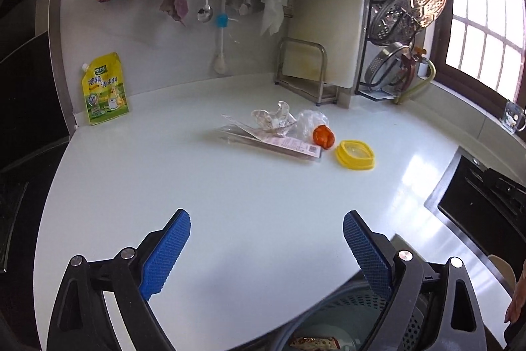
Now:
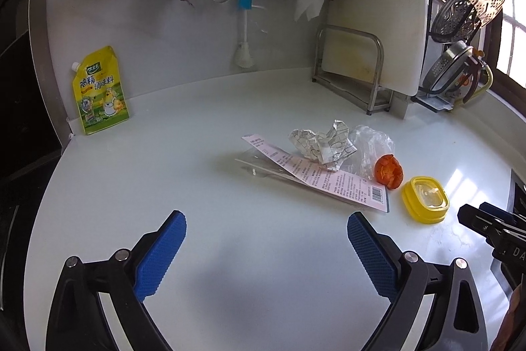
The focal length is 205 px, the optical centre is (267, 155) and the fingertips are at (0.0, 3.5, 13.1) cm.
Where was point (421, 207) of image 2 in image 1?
[349, 158]
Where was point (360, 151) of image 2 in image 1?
[302, 124]
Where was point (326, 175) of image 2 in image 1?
[276, 138]
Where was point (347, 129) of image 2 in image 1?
[288, 106]
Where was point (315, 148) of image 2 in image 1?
[268, 120]
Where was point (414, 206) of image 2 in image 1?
[344, 158]
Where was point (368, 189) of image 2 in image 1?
[306, 146]
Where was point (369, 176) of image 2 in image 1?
[309, 140]
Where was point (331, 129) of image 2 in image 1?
[278, 107]
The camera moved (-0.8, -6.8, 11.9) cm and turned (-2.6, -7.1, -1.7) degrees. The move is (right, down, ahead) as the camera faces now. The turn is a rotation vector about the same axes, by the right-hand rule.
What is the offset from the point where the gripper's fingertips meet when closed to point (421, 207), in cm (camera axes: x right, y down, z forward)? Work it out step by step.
In image 1: (349, 158)
Lens distortion: too large to triangulate
Depth: about 18.7 cm
Right of the camera: about 18.3 cm
Down from the camera: about 6.1 cm
From the fingertips = (right, down, depth) - fingertips = (18.3, 6.1, 18.7) - (0.0, 3.5, 13.1) = (18.3, 2.6, 5.6) cm
Between the fingers? no
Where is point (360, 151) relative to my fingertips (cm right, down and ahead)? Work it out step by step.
In image 1: (302, 124)
Lens distortion: small
With the camera's turn undone = (302, 124) rotated by (2.6, 7.1, 1.7) degrees = (330, 115)
Disparity in y = 115 - 151 = -36 px
Pixels from centre = 115 - 155 = -40 px
Depth = (focal length * move down - pixels from centre * move ahead) / disparity = (205 * (-6.8) - (-40) * 11.9) / (-36) = (-1394 - (-476)) / (-36) = -918 / (-36) = 25.5 cm
Right of the camera: about 12.5 cm
Down from the camera: about -0.6 cm
From the fingertips = (right, down, depth) - fingertips = (12.5, -0.6, 25.5) - (0.0, 3.5, 13.1) = (12.5, -4.1, 12.4) cm
Between the fingers? no
